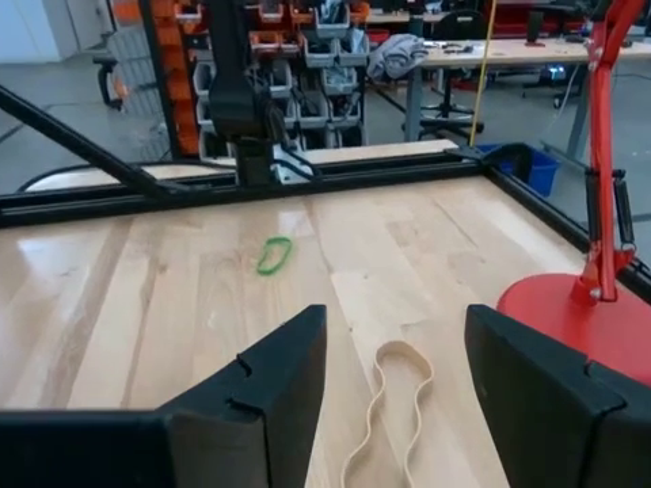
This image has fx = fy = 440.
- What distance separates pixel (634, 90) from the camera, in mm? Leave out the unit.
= 4559
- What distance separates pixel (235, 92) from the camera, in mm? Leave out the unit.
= 564
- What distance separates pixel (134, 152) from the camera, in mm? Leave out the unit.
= 2805
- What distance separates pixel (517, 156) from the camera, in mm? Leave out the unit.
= 689
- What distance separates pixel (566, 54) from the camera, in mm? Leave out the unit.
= 2275
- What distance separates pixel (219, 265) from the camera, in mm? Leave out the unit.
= 506
